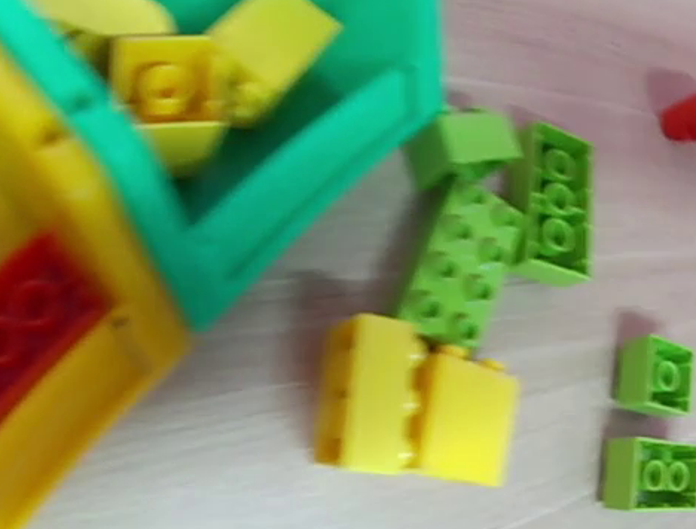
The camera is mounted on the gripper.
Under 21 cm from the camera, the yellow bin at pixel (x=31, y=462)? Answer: yes
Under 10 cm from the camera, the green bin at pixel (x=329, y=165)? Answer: no
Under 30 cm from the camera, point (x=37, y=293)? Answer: yes
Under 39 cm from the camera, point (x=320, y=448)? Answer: yes
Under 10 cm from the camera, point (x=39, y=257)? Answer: no
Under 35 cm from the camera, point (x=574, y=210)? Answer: yes
